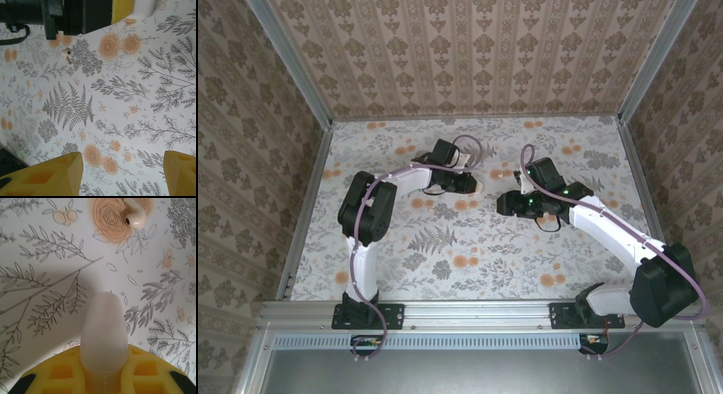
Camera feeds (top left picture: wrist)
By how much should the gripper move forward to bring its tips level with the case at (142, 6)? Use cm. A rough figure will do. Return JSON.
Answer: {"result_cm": 17}
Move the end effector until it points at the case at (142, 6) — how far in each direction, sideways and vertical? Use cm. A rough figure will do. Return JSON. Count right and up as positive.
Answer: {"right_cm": 3, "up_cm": 9}
